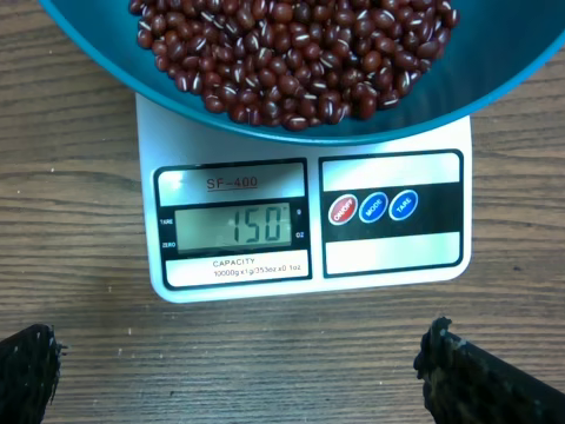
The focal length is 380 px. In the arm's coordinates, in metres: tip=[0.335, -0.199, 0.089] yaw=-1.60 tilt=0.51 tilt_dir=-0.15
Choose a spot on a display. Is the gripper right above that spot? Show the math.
Display: at (245, 227)
Going straight down, the gripper lands at: (230, 295)
Error right in the picture ≈ 0.006 m
Error up in the picture ≈ 0.031 m
Picture right, in the arm's axes = (cos(yaw), sin(yaw)) = (cos(-1.60), sin(-1.60)) = (-0.029, -1.000)
Picture up, in the arm's axes = (-sin(yaw), cos(yaw)) = (1.000, -0.029)
Move = error right × picture right + error up × picture up = 0.006 × (-0.029, -1.000) + 0.031 × (1.000, -0.029) = (0.031, -0.007) m
Target = tip + move = (0.335, -0.199) + (0.031, -0.007) = (0.366, -0.206) m
Length of the move = √(0.031² + (-0.007)²) = 0.032 m
Lined up (within 0.02 m)? 0.032 ≥ 0.02, so no
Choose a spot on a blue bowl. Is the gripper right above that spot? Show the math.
Blue bowl: at (511, 33)
Going straight down, the gripper lands at: (230, 295)
Error right in the picture ≈ 0.079 m
Error up in the picture ≈ 0.089 m
Picture right, in the arm's axes = (cos(yaw), sin(yaw)) = (cos(-1.60), sin(-1.60)) = (-0.029, -1.000)
Picture up, in the arm's axes = (-sin(yaw), cos(yaw)) = (1.000, -0.029)
Move = error right × picture right + error up × picture up = 0.079 × (-0.029, -1.000) + 0.089 × (1.000, -0.029) = (0.087, -0.082) m
Target = tip + move = (0.335, -0.199) + (0.087, -0.082) = (0.422, -0.281) m
Length of the move = √(0.087² + (-0.082)²) = 0.120 m
Lined up (within 0.02 m)? 0.120 ≥ 0.02, so no
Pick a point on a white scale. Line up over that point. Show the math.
White scale: at (279, 218)
Going straight down, the gripper lands at: (230, 295)
Error right in the picture ≈ 0.022 m
Error up in the picture ≈ 0.036 m
Picture right, in the arm's axes = (cos(yaw), sin(yaw)) = (cos(-1.60), sin(-1.60)) = (-0.029, -1.000)
Picture up, in the arm's axes = (-sin(yaw), cos(yaw)) = (1.000, -0.029)
Move = error right × picture right + error up × picture up = 0.022 × (-0.029, -1.000) + 0.036 × (1.000, -0.029) = (0.035, -0.023) m
Target = tip + move = (0.335, -0.199) + (0.035, -0.023) = (0.370, -0.222) m
Length of the move = √(0.035² + (-0.023)²) = 0.042 m
Lined up already (within 0.02 m)? 0.042 ≥ 0.02, so no
